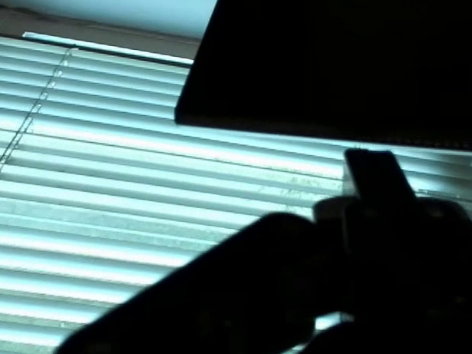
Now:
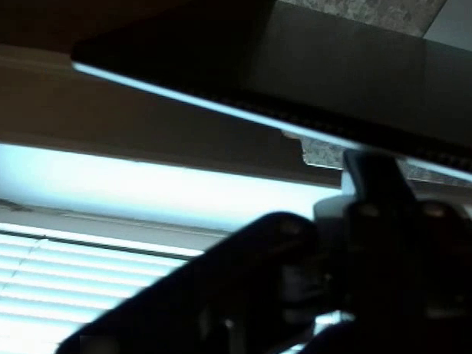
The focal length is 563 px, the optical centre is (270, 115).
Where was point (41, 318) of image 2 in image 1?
[85, 121]
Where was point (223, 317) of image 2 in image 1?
on the gripper
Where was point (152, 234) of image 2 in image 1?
[179, 47]
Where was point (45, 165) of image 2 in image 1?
out of view
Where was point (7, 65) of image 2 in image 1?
out of view
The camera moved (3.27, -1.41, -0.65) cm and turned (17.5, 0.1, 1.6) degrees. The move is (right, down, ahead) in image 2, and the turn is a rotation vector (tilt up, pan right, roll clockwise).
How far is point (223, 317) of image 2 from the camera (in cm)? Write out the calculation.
In image 1: it moves with the camera, so can't triangulate
Depth ≈ 9.7 cm
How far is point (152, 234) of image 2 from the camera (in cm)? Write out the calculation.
In image 1: (179, 47)
Lens distortion: small
With the camera's turn undone = (179, 47) rotated by (-17.5, -0.1, -1.6) degrees = (178, 223)
Disparity in x = 178 - 152 = 26 px
Pixels from centre = 178 - 270 = -92 px
Depth = (focal length · move right - pixels from centre · move ahead) / disparity = (563 · 3.27 - (-92) · (-0.65)) / 26 = (1841.01 - 59.8) / 26 = 1781.21 / 26 = 68.5 cm
